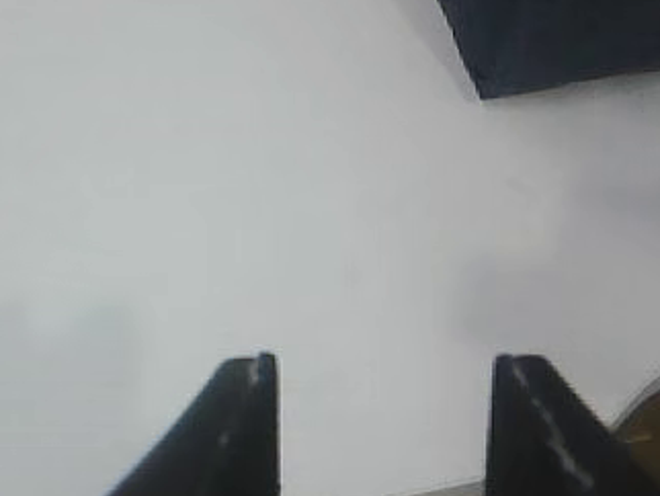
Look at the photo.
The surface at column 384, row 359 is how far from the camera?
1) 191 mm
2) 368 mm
2)
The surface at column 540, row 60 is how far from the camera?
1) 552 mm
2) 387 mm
2)
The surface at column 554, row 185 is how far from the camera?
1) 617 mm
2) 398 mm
2)
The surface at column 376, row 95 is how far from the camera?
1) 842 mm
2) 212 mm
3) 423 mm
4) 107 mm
3)
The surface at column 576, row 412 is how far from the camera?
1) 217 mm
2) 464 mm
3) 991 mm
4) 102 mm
4)
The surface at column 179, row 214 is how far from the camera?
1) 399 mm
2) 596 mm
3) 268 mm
1)
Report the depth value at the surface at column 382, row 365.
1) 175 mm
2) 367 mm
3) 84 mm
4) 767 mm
2)
